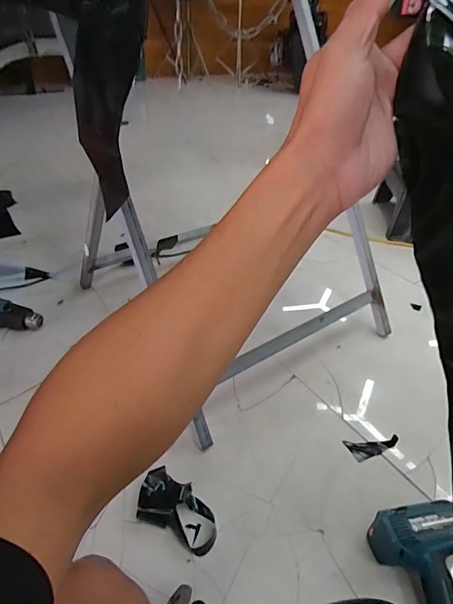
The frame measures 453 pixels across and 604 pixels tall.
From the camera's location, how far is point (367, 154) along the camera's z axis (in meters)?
0.235

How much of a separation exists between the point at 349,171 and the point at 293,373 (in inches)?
30.60

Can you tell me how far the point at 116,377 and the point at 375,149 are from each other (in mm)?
196

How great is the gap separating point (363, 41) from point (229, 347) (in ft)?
0.585

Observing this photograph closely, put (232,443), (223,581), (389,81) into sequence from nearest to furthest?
(389,81) → (223,581) → (232,443)

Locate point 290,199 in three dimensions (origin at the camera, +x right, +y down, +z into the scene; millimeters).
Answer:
(35, -56, 223)

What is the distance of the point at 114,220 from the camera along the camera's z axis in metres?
0.997

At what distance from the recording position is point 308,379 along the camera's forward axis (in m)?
0.948

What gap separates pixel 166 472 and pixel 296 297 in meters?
0.610

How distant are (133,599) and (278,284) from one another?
367 mm

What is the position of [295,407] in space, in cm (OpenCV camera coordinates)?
(15.2, 23.1, 89.1)

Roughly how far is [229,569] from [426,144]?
0.632 metres

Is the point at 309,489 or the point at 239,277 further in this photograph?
the point at 309,489

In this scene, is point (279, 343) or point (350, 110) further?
point (279, 343)

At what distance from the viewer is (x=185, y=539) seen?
647 millimetres

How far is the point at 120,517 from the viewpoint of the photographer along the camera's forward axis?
0.667m

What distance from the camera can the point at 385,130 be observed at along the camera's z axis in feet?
0.815

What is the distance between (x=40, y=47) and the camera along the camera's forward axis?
4.416 feet

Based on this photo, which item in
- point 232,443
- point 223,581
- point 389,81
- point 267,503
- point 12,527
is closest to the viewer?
point 12,527

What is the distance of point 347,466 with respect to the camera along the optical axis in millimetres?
767

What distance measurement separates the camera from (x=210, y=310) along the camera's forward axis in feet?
0.721

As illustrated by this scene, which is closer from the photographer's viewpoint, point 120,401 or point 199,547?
point 120,401

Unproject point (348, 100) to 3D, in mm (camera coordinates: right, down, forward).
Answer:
(63, -104, 211)
